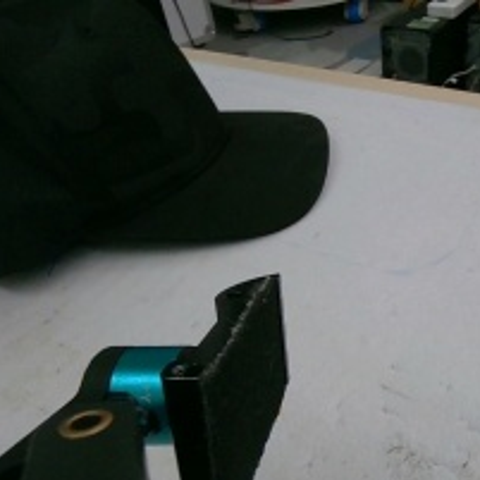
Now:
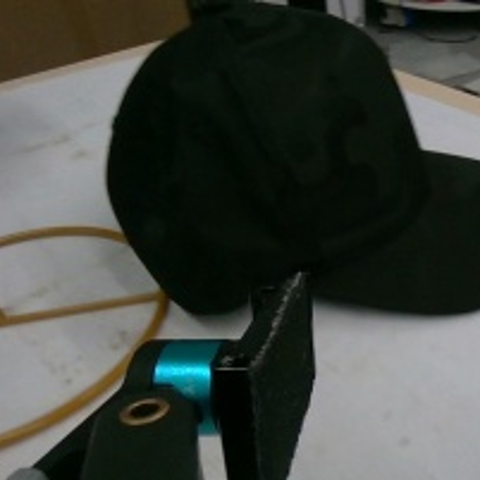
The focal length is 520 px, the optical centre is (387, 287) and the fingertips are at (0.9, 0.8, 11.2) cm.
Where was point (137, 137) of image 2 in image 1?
out of view
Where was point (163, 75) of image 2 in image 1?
out of view
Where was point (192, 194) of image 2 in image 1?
out of view
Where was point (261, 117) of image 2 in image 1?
[15, 72]
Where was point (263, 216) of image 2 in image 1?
[41, 168]
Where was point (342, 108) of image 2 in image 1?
[104, 58]
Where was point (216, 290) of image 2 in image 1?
[8, 249]
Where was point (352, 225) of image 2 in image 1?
[143, 169]
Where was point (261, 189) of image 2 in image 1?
[32, 142]
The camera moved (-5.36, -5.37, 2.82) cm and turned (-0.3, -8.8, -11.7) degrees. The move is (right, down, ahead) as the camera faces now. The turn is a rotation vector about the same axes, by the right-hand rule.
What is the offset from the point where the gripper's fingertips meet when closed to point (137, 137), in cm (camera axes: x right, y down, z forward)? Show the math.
Match in image 1: out of view, so can't triangulate
Depth by eye ≈ 25.1 cm
Right of the camera = (x - centre x) * depth / focal length = (137 - 387) * 25.1 / 520 = -12.1 cm
Down from the camera = (y - centre y) * depth / focal length = (137 - 287) * 25.1 / 520 = -7.2 cm
Offset = (right, down, depth) - fingertips = (-12.1, -7.2, 25.1) - (0.9, 0.8, 11.2) = (-13.0, -8.0, 13.9) cm
If I closed now, would that point be between the fingertips? no
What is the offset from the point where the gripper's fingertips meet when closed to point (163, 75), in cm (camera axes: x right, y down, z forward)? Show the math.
Match in image 1: out of view, so can't triangulate
Depth by eye ≈ 24.0 cm
Right of the camera = (x - centre x) * depth / focal length = (163 - 387) * 24.0 / 520 = -10.3 cm
Down from the camera = (y - centre y) * depth / focal length = (75 - 287) * 24.0 / 520 = -9.8 cm
Offset = (right, down, depth) - fingertips = (-10.3, -9.8, 24.0) - (0.9, 0.8, 11.2) = (-11.2, -10.6, 12.8) cm
If I closed now, would that point be between the fingertips? no
